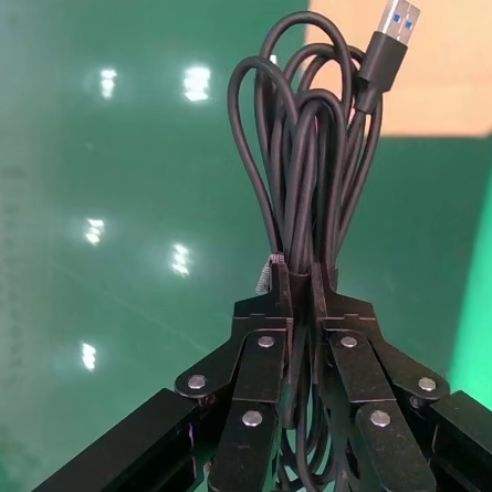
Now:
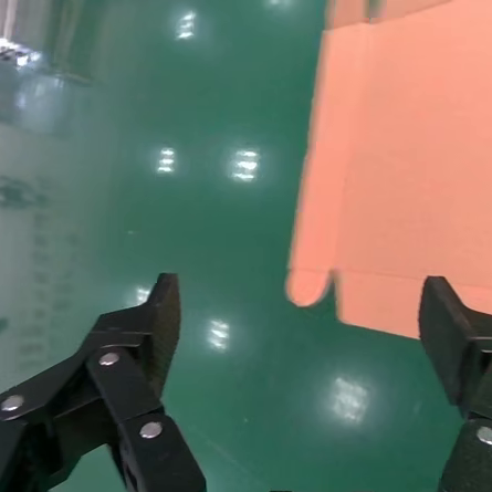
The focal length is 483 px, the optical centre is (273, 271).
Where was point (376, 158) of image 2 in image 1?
out of view
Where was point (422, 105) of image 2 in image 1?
out of view
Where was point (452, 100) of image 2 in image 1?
out of view
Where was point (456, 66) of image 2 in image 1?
out of view
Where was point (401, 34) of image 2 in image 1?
out of view
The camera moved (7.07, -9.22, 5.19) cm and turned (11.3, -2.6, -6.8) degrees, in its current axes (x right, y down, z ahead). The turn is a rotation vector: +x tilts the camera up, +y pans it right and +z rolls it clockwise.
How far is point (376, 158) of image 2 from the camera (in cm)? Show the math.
In image 1: out of view, so can't triangulate
Depth ≈ 44.1 cm
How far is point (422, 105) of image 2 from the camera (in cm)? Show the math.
In image 1: out of view, so can't triangulate
Depth ≈ 41.3 cm
